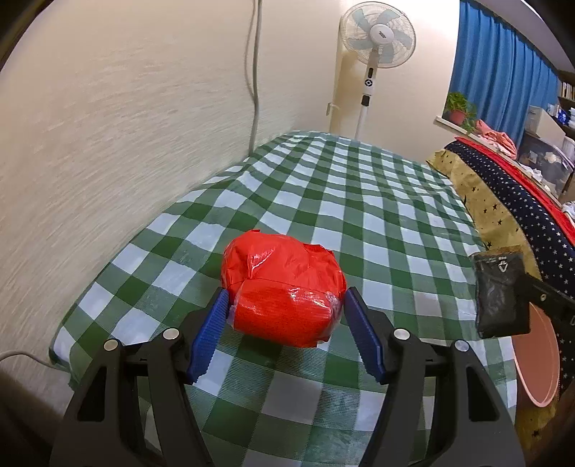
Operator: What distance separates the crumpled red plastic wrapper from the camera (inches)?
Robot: 4.2
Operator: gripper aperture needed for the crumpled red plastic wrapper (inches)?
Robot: 2.7
